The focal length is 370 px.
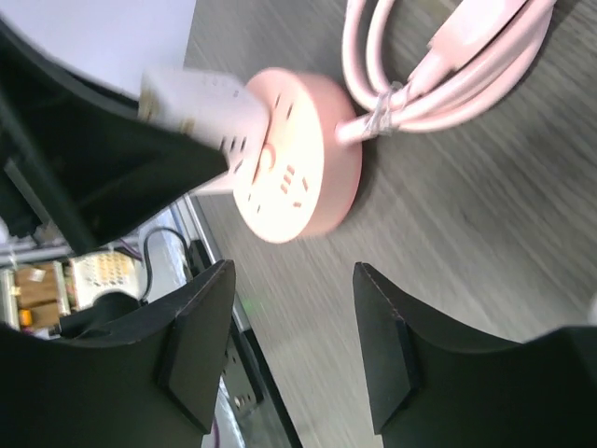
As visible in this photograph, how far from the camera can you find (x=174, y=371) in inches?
3.14

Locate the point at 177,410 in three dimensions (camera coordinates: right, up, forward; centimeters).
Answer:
(-2.8, -4.2, 8.2)

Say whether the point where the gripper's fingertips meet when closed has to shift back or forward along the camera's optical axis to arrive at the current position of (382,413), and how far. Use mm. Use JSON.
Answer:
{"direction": "back", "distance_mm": 56}

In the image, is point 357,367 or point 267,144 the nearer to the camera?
point 267,144

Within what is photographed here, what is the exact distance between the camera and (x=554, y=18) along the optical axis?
0.126 metres

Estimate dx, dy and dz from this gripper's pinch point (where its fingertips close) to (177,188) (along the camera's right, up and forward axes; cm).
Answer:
(-5.8, 3.6, 3.3)

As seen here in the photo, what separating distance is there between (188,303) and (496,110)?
136mm

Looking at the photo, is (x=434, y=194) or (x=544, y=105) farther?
(x=434, y=194)

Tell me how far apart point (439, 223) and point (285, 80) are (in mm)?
108

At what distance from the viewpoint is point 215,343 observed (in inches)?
4.54

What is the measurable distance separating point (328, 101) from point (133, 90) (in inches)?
15.47

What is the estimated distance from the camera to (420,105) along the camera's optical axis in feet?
0.487

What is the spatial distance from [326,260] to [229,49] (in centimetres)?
20.9

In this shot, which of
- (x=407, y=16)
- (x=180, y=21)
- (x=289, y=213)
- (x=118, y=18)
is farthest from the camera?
(x=180, y=21)

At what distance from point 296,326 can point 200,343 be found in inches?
7.96

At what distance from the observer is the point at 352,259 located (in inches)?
8.98

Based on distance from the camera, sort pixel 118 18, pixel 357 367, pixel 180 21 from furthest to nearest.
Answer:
1. pixel 180 21
2. pixel 118 18
3. pixel 357 367

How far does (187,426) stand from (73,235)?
0.320 feet

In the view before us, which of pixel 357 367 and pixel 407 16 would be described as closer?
pixel 407 16

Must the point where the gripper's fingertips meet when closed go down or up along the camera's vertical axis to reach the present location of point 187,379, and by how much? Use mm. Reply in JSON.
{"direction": "down", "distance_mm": 20}

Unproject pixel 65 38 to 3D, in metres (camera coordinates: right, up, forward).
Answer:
(-0.252, 0.199, 0.389)

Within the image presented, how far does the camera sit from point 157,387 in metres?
0.070

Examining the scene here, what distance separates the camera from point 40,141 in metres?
0.133

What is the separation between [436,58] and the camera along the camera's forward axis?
140 millimetres

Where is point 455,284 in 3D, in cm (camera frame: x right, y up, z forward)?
(7.4, -2.9, 17.2)

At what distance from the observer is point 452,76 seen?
0.147 meters

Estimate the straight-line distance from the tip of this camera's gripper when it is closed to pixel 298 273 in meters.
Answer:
0.131
